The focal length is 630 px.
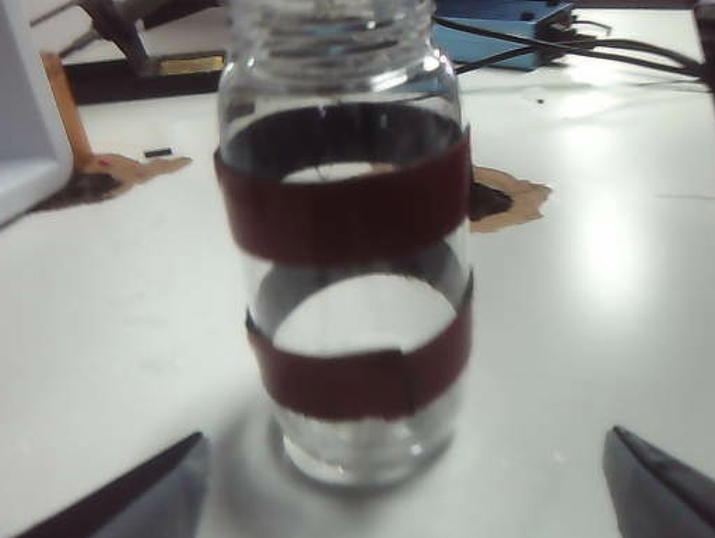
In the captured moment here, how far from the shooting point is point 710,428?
203 millimetres

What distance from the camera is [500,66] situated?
0.547 meters

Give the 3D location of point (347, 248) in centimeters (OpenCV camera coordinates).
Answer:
(-0.2, -0.5, 15.0)

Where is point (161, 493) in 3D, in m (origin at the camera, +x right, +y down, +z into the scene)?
(-0.026, 0.030, 0.085)

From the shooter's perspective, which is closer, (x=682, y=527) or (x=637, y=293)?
(x=682, y=527)

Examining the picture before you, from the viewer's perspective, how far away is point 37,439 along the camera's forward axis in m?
0.229

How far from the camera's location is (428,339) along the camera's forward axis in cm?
17.3

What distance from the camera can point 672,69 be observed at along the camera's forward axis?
0.490 metres

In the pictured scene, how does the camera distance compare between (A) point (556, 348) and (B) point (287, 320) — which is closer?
(B) point (287, 320)

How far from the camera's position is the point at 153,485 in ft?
0.277

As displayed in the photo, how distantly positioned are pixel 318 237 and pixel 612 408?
0.129 metres

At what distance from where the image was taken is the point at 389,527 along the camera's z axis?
184 millimetres

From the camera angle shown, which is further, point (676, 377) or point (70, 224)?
point (70, 224)

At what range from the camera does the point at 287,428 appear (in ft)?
0.656

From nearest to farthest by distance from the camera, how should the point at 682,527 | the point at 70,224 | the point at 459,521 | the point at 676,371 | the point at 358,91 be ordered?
the point at 682,527, the point at 358,91, the point at 459,521, the point at 676,371, the point at 70,224

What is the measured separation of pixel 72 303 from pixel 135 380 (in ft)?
0.219

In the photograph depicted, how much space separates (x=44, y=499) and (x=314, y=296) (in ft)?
0.396

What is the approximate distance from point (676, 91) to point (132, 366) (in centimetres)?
41.7

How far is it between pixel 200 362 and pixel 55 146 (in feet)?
0.641

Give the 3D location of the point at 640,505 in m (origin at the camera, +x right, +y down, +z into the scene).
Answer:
(0.043, 0.036, 0.093)

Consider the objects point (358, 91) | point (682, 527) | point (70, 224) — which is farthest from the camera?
point (70, 224)

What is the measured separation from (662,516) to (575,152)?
1.103 ft

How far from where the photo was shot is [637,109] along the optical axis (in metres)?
0.439
